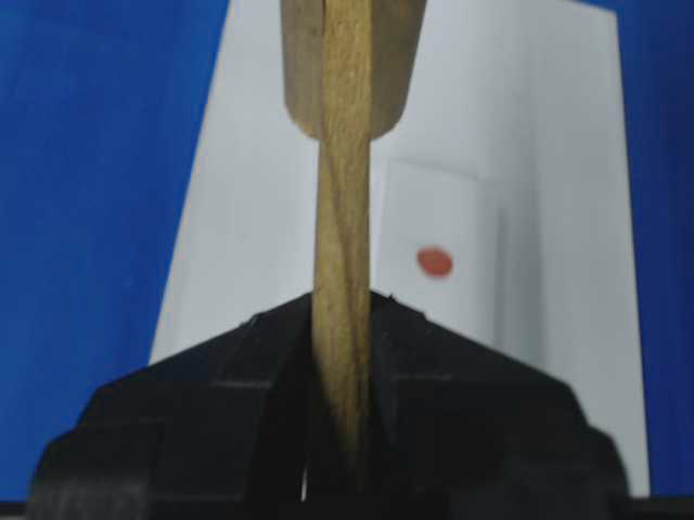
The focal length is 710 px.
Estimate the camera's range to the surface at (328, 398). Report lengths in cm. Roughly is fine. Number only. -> 12
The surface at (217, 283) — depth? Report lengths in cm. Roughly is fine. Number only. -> 32
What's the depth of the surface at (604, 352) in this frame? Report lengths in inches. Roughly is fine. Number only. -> 13
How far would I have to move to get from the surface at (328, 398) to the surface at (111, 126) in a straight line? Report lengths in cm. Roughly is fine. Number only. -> 26
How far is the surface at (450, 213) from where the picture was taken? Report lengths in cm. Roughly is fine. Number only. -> 34
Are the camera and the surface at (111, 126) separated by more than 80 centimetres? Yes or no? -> no
